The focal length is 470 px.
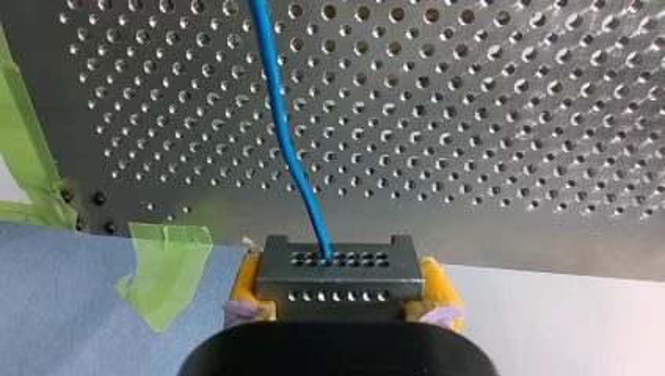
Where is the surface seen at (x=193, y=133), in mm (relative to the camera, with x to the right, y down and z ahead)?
(-101, -48, 339)

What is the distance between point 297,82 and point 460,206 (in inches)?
5.86

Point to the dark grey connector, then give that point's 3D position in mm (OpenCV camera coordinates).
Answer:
(334, 274), at (0, 19, 121)

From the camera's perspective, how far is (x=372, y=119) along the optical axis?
12.60 inches

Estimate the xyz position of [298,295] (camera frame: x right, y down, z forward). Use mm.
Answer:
(-9, 24, 122)

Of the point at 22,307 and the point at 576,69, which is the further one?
the point at 22,307

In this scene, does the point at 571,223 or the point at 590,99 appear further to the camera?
the point at 571,223

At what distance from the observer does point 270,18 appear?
0.284 m

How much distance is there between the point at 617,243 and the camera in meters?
0.352

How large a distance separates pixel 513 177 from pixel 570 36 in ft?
0.329

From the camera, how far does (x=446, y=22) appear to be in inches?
10.76

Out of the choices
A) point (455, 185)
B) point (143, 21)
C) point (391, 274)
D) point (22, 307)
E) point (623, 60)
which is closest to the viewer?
point (391, 274)

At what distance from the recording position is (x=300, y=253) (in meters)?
0.129

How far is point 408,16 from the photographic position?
274 millimetres

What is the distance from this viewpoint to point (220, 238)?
399mm

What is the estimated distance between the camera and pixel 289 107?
31.6cm

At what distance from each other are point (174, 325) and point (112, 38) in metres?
0.351

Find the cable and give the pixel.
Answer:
[284, 141]

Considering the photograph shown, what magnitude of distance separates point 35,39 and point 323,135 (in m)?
0.200
